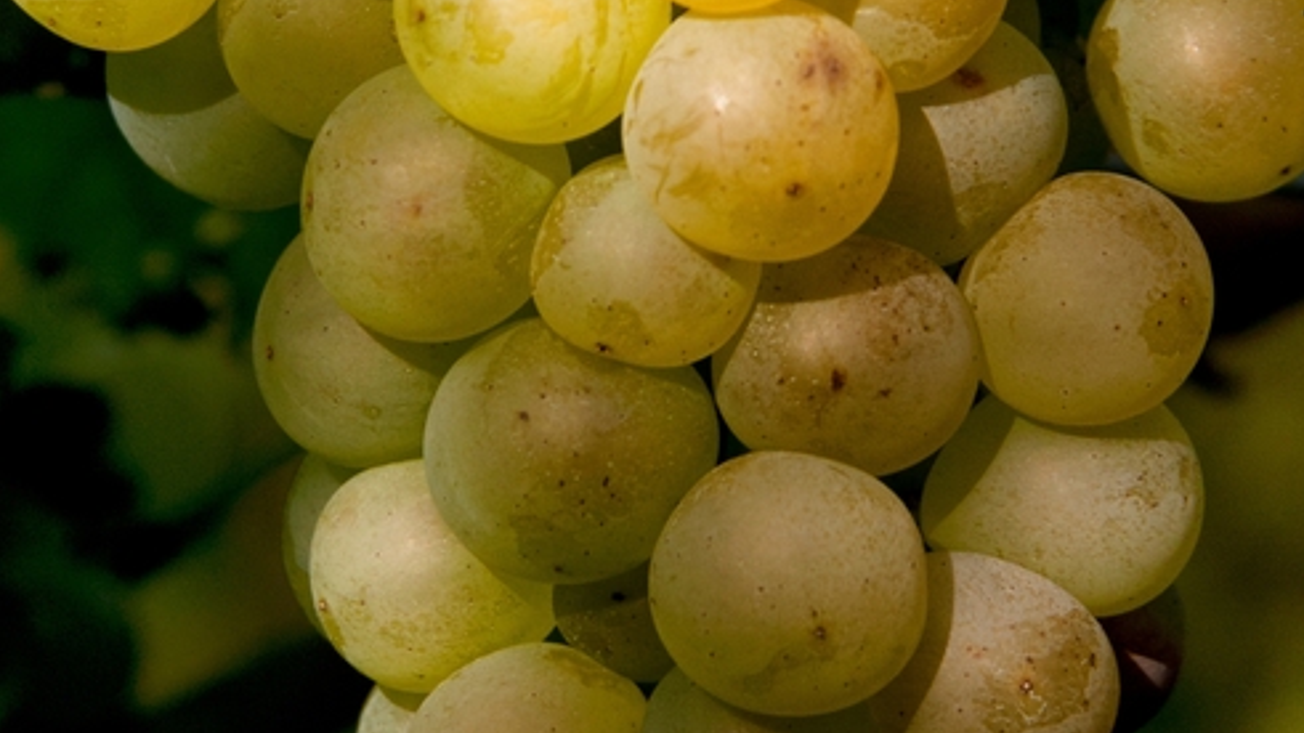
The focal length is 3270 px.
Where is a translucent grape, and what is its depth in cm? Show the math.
Location: (564, 455)
Endpoints: (426, 455), (718, 450)
Size in the image = √((718 - 426)² + (455 - 450)²) = 292 px
True size ≈ 1.5 cm
Depth = focal length · true size / size in the image = 3270 · 1.5 / 292 = 16.8 cm
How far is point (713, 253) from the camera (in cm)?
16.4
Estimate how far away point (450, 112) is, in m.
0.168
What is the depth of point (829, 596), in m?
0.161
